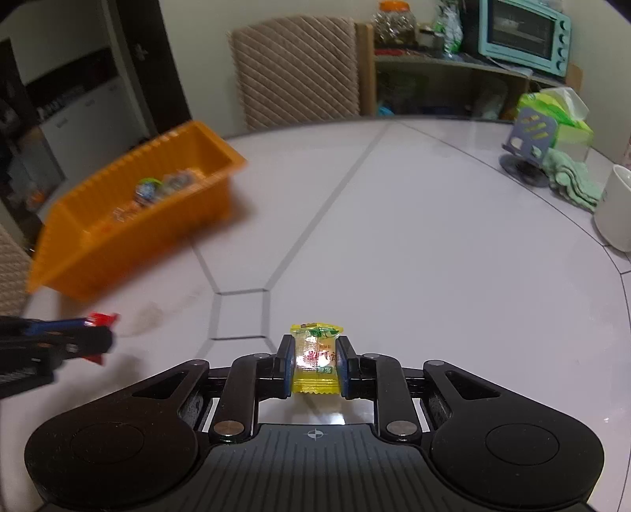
When the red candy packet near (x=101, y=318) and the spot at pixel (x=282, y=299) are compared by distance to the camera, the closer is the red candy packet near (x=101, y=318).
The distance from the camera to the yellow candy packet near (x=316, y=358) is 5 inches.
When the spot at pixel (x=168, y=285) and the spot at pixel (x=531, y=387) are compared by camera distance, the farther is the spot at pixel (x=168, y=285).
